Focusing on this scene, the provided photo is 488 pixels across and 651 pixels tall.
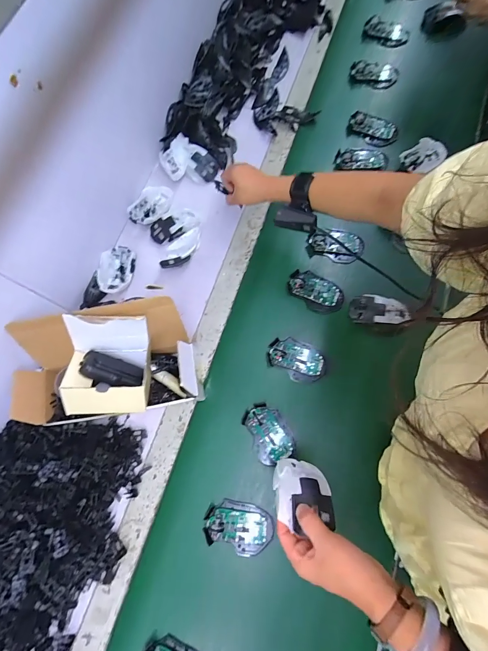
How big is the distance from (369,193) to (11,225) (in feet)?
5.588

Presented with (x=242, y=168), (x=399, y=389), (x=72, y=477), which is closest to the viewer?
(x=72, y=477)

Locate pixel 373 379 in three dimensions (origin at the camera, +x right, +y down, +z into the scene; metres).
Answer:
(0.308, 0.127, 0.744)

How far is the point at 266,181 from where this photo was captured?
1.826 feet

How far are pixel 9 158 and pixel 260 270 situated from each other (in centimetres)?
148.6

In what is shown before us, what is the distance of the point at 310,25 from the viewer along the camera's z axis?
2.777 ft

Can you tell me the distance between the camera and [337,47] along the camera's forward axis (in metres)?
0.818

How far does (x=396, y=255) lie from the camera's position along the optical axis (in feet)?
2.120

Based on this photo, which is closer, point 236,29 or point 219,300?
point 219,300

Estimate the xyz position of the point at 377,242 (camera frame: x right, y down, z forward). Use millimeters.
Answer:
(279, -174, 654)

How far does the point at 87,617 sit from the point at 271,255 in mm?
776

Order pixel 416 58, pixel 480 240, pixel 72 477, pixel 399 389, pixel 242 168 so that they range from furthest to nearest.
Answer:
pixel 416 58 > pixel 399 389 > pixel 242 168 > pixel 72 477 > pixel 480 240

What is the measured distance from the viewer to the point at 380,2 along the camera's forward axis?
858mm

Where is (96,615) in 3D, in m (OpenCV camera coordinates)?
(-0.240, 0.471, 0.507)

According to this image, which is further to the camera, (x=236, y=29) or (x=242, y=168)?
(x=236, y=29)

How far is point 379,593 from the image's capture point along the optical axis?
29.8 centimetres

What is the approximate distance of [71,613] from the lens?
507 millimetres

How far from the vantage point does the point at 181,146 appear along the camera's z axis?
70.1 centimetres

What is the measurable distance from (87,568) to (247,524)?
0.271 meters

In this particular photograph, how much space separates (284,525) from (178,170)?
700 mm

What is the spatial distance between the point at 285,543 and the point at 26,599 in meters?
0.439

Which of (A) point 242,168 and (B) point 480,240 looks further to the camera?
(A) point 242,168

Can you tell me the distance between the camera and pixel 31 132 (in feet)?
5.059
